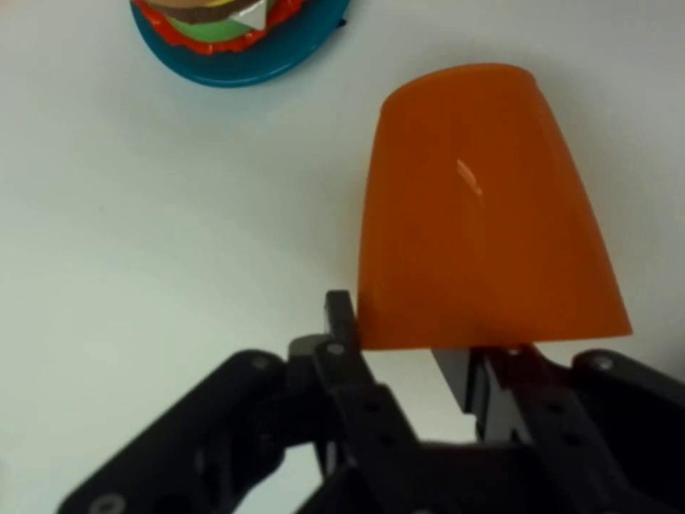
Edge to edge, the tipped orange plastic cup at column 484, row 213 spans 0.062 metres.
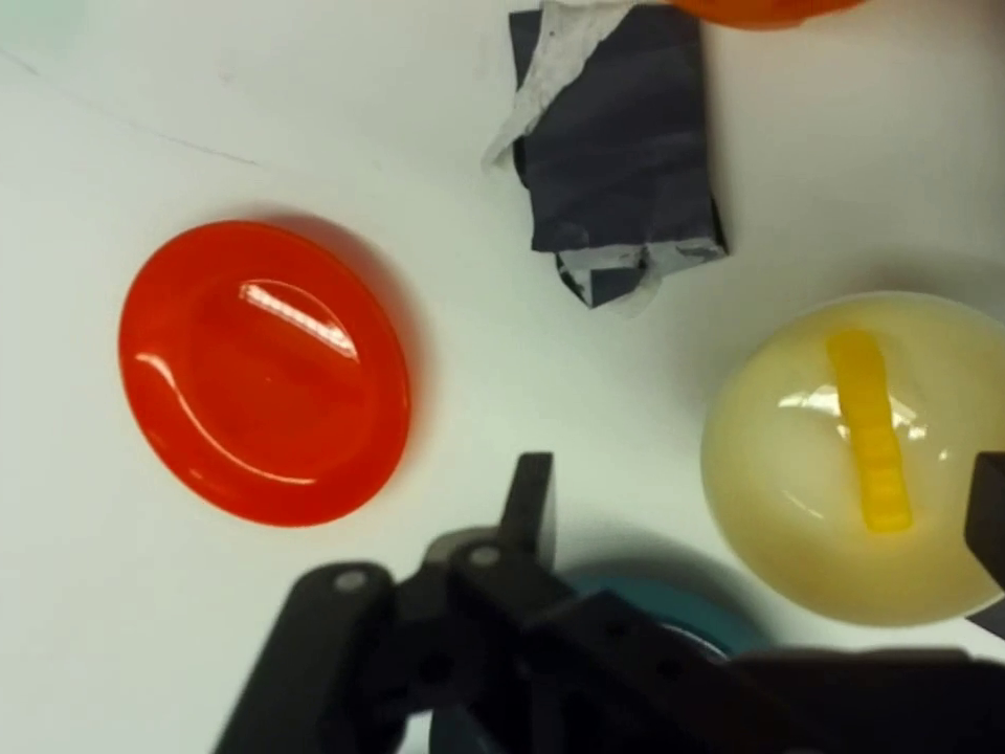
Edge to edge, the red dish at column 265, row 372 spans 0.097 metres.
